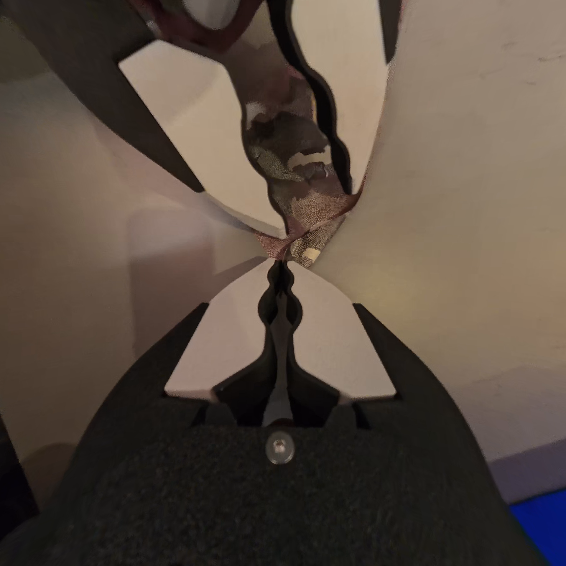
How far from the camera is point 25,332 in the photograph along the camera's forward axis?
15.0 cm

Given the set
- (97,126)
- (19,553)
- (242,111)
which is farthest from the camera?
(97,126)

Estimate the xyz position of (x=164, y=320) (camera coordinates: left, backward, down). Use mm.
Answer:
(74, -149, 24)

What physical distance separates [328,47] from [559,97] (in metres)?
0.164

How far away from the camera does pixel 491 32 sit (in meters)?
0.137

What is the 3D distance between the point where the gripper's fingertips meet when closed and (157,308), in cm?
8.2

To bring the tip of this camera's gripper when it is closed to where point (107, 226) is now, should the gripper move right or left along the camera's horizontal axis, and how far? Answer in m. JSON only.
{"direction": "left", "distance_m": 0.107}

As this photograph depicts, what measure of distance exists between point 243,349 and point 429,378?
0.055 meters

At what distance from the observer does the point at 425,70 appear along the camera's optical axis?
13.9cm

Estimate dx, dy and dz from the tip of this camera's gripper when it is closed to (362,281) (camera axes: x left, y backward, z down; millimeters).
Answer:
(-50, -4, 10)

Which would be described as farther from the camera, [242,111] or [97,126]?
[97,126]

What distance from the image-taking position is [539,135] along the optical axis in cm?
14.0

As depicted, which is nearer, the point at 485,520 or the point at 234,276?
the point at 485,520

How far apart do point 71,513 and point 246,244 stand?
123mm

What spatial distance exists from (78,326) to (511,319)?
0.271 metres

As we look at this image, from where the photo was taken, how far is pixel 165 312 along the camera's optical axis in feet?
0.489

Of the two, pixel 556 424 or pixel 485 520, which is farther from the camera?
pixel 556 424

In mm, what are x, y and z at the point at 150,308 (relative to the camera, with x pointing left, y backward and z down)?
(83, -149, 16)

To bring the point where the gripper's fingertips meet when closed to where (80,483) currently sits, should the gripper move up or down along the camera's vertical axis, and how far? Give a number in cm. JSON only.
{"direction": "down", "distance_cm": 5.0}

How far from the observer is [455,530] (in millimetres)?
40

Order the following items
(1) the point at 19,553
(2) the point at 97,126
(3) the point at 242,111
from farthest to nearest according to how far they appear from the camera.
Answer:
(2) the point at 97,126
(3) the point at 242,111
(1) the point at 19,553

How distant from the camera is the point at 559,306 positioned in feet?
0.480

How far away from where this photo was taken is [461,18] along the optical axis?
0.137 m

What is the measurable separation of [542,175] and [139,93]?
0.687 ft

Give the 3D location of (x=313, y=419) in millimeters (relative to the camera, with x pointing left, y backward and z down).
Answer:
(-20, -152, 87)

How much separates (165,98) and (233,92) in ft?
0.067

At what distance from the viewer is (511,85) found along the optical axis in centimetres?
13.9
